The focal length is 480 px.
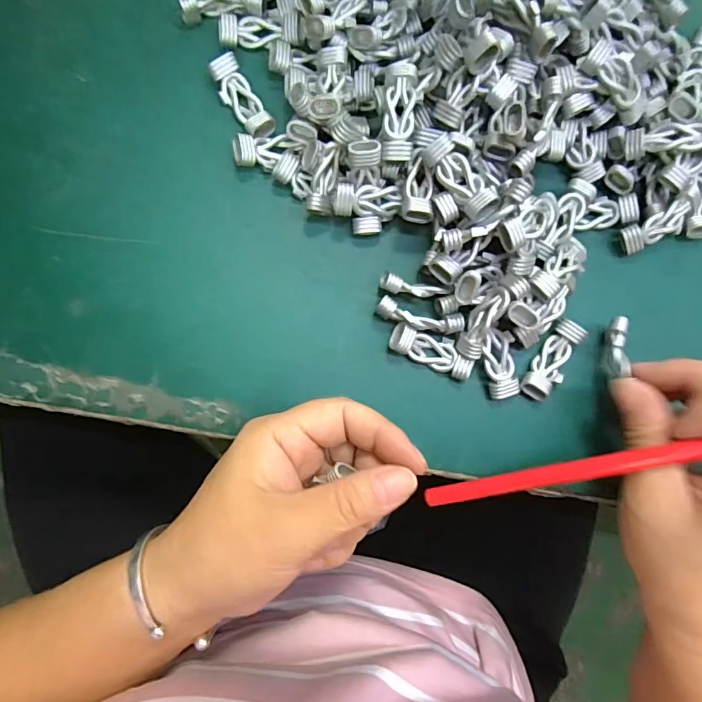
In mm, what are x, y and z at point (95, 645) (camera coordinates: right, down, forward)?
(-110, 127, 195)

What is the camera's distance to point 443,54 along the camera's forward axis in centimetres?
23.2

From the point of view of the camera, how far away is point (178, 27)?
263 millimetres

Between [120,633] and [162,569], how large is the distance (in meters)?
0.05

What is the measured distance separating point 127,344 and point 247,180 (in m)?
0.11

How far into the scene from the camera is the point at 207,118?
0.26 m

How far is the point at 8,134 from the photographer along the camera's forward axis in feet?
0.81

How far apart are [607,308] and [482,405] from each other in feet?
0.30

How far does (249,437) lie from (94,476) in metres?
0.30

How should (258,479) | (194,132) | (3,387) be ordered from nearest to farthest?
(258,479)
(3,387)
(194,132)

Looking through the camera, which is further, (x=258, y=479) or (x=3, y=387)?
(x=3, y=387)

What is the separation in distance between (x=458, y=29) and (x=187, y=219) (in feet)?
0.54

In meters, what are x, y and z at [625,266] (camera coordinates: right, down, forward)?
(0.152, -0.046, 0.273)

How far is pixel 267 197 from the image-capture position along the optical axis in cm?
25.8

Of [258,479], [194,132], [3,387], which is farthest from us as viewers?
[194,132]

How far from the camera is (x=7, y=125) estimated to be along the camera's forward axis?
0.24 m

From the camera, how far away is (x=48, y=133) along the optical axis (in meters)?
0.25

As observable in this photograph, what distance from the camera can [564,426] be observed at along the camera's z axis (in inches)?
10.19

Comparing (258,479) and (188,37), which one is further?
(188,37)

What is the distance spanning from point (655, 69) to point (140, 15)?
282 millimetres

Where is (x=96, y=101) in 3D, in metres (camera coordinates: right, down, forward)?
(-0.134, -0.130, 0.253)

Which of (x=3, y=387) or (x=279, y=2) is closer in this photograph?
(x=3, y=387)

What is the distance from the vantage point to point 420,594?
35.0 centimetres
